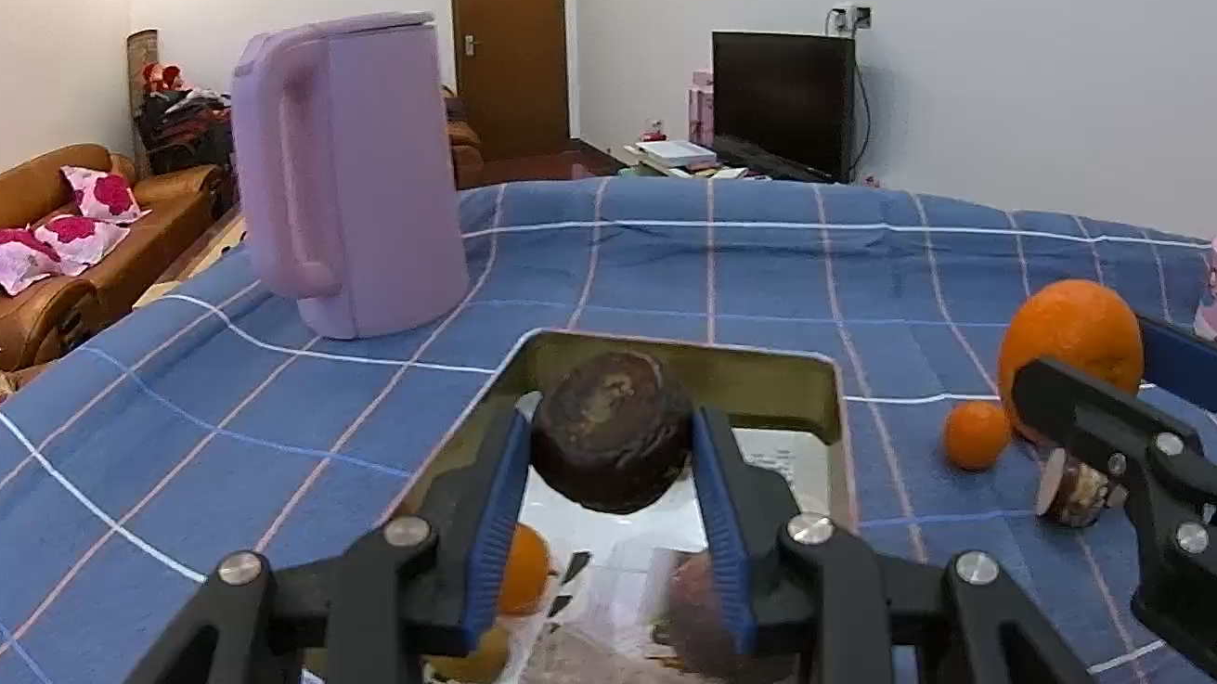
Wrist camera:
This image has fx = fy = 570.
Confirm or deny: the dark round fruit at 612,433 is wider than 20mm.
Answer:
yes
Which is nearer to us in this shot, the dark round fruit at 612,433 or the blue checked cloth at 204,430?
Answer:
That's the dark round fruit.
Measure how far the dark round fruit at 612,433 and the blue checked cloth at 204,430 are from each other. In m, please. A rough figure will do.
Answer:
It's about 0.27m.
